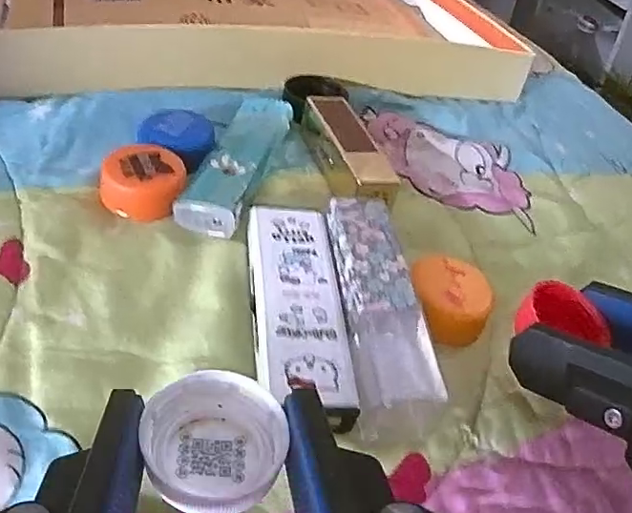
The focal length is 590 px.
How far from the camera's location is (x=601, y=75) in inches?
58.32

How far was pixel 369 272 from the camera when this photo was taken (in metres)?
0.170

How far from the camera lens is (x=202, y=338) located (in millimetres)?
160

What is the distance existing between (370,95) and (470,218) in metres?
0.090

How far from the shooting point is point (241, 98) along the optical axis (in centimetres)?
25.6

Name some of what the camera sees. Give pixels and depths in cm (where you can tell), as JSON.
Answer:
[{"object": "clear patterned box", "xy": [381, 293]}, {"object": "orange cap", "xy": [140, 181], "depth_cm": 18.6}, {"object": "blue cap", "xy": [177, 133], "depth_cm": 21.1}, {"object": "white lid", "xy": [213, 455], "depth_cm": 11.4}, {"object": "white cartoon box", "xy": [301, 297], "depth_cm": 16.7}, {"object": "teal tube", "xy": [235, 164], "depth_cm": 20.5}]

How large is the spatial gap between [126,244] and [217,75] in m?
0.110

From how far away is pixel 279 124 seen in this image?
0.770 feet

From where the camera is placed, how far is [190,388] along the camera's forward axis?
116 mm

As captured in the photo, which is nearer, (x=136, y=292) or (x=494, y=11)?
(x=136, y=292)

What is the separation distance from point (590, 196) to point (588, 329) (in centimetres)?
13.1

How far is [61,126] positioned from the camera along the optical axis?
21.0 centimetres

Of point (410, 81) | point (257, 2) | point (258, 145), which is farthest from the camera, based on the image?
point (257, 2)

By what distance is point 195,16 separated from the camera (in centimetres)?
31.4

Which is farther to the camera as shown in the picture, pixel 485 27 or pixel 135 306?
pixel 485 27

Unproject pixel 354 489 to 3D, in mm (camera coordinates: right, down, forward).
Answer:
(7, 38, 91)

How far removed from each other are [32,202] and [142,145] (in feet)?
0.147

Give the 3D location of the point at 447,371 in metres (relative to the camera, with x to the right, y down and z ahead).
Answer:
(0.040, 0.034, 0.172)
